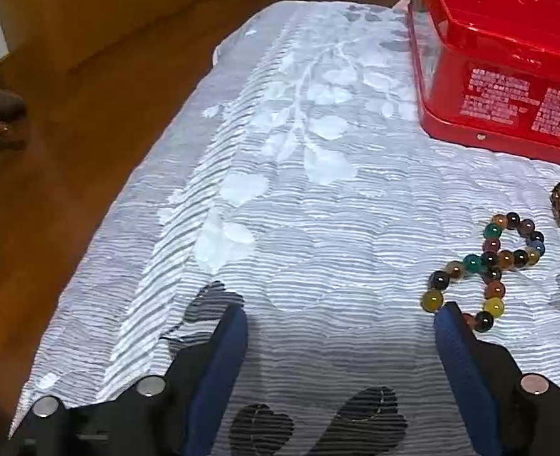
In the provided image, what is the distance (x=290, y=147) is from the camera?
0.194 meters

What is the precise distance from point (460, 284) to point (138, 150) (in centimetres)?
98.8

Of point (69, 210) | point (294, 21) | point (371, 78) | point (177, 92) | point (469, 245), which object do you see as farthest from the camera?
point (177, 92)

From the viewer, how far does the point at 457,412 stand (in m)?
0.109

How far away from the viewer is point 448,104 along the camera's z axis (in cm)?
18.0

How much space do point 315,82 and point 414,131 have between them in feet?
0.241

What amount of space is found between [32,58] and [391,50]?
4.873 ft

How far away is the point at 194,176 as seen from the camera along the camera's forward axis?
183 mm

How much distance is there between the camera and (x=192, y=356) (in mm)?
92

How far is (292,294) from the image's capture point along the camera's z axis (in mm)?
142

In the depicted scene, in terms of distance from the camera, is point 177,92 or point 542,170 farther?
point 177,92

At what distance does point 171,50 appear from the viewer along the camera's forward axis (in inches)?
52.19

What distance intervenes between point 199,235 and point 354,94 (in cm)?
13.6

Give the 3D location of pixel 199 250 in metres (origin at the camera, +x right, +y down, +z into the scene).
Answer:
(-0.033, 0.009, 0.155)

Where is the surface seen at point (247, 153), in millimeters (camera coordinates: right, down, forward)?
(-17, -37, 192)

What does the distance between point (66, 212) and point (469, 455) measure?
0.991 metres

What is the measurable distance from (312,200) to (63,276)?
78.8cm

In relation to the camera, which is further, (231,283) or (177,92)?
(177,92)

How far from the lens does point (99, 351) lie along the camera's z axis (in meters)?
0.127

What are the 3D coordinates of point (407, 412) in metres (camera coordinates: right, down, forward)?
(0.040, 0.061, 0.111)

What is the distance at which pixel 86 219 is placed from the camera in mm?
857

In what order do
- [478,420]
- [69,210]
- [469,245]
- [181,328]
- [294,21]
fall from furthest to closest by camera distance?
[69,210] > [294,21] > [469,245] > [181,328] > [478,420]

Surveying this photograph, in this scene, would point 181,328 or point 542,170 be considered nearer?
point 181,328
